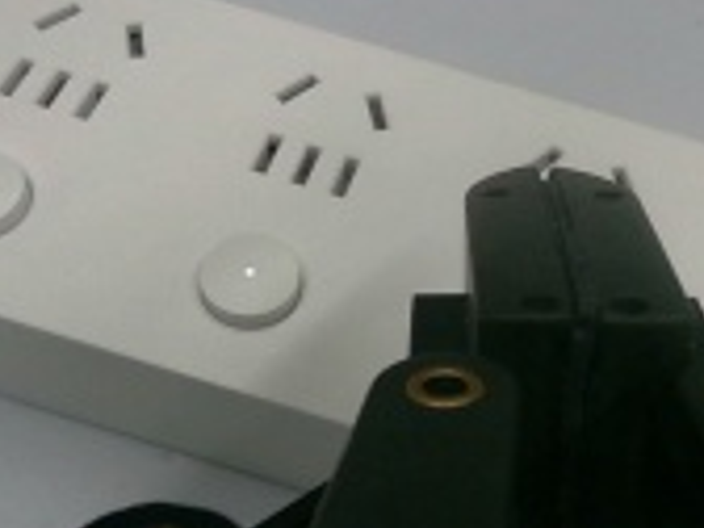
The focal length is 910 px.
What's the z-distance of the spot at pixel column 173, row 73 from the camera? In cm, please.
15.5 cm
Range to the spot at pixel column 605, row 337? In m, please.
0.081 m
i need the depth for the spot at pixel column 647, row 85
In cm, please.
19.6 cm
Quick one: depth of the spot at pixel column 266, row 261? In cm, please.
13.4 cm
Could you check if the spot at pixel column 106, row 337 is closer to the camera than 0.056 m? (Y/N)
N
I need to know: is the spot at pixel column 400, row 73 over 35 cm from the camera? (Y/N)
N
